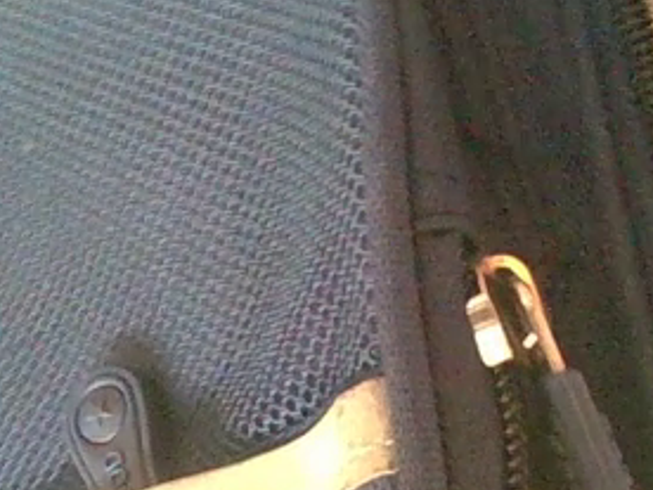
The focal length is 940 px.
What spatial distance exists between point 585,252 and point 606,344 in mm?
10

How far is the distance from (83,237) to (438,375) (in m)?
0.051

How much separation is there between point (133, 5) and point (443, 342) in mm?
55

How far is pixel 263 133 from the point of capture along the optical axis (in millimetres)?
102

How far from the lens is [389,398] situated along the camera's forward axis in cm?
8.8

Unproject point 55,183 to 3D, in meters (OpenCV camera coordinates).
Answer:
(-0.033, -0.007, 0.121)

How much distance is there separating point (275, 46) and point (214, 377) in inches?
1.43

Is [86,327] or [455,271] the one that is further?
[86,327]

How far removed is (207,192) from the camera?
107 millimetres

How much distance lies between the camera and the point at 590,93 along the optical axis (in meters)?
0.102

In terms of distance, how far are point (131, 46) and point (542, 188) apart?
0.165 ft

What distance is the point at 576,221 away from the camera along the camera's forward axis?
10.2 cm

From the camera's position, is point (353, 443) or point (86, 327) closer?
point (353, 443)

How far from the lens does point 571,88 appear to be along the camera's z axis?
0.103m

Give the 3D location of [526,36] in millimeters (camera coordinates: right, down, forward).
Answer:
(23, -23, 106)

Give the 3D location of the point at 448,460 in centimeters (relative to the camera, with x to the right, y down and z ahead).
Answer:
(1.2, 2.0, 8.7)

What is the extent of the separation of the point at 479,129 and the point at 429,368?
31mm

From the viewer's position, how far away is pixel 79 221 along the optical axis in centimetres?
11.8

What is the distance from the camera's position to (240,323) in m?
0.103

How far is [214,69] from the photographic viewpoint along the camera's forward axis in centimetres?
10.7
